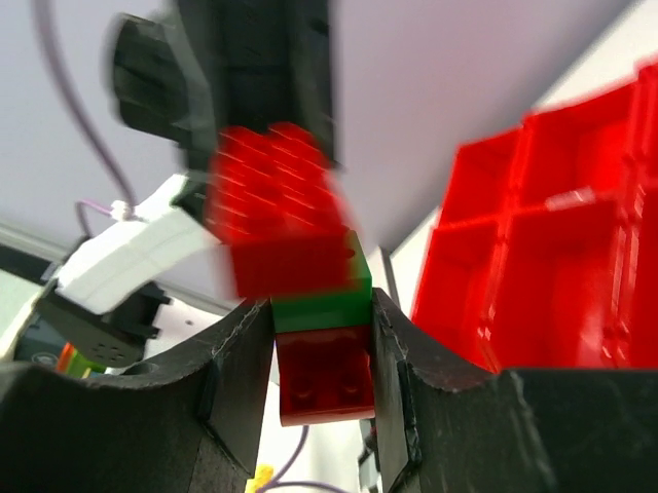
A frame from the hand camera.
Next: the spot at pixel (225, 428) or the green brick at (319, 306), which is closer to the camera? the spot at pixel (225, 428)
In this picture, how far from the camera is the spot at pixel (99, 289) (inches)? Approximately 15.4in.
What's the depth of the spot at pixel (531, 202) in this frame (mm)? Close to 430mm.
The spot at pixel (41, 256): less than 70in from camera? Yes
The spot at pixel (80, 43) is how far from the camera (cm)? The camera is 54.8cm from the spot at pixel (80, 43).
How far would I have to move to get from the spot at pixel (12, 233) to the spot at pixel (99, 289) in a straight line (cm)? Approximately 46.6cm.
